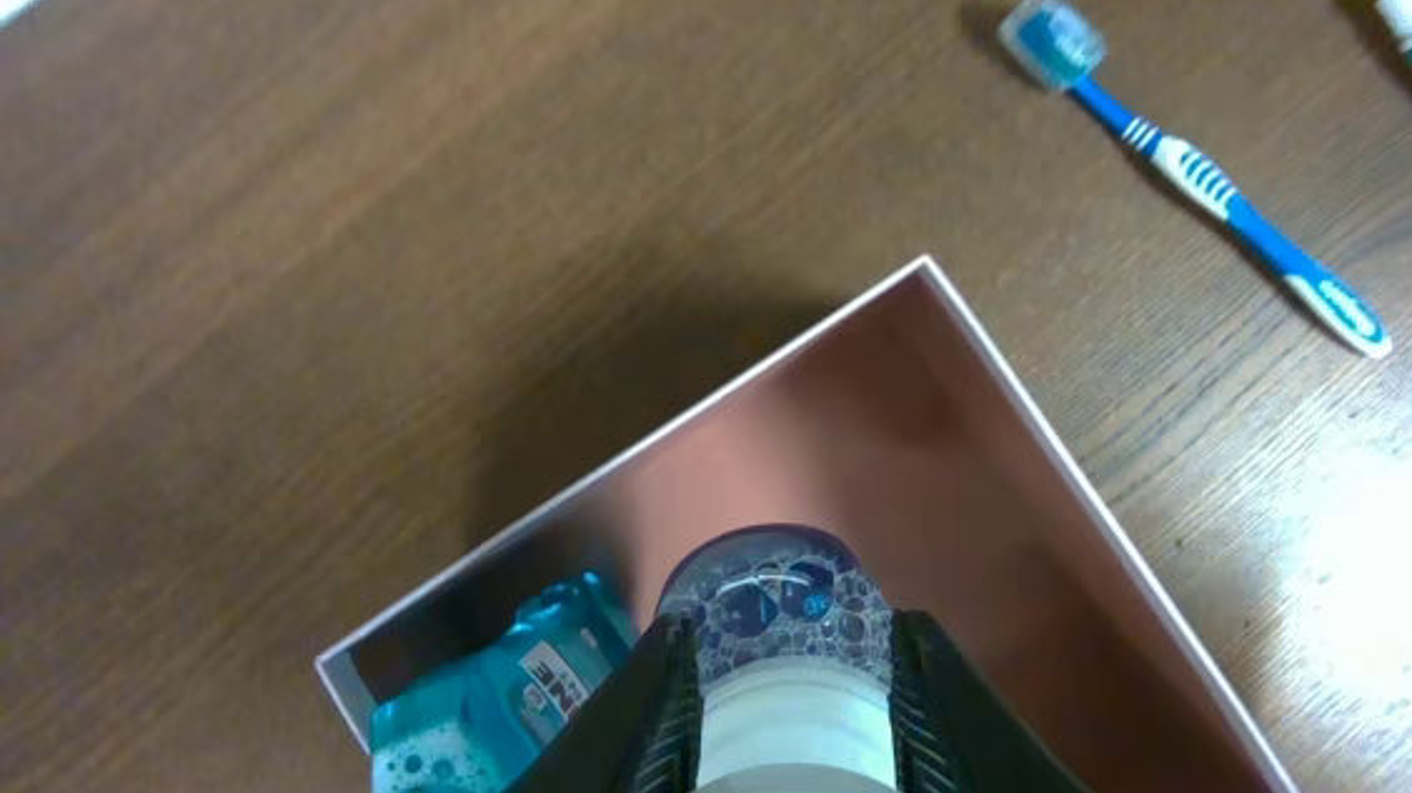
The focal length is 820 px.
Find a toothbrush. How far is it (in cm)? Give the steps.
Position in the image: (1055, 41)
Edge pixels: (1018, 8), (1362, 351)
Apparent size = √((1362 - 1018)² + (351 - 8)²) = 486 px
Actual size ≈ 18.5 cm
Depth = focal length × actual size / apparent size = 820 × 18.5 / 486 = 31.2 cm
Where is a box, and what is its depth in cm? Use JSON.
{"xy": [877, 439], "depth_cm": 30.6}
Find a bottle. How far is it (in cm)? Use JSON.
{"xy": [464, 729], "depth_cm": 16.6}
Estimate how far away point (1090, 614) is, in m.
0.301
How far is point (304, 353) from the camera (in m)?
0.304
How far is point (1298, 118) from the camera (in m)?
0.319
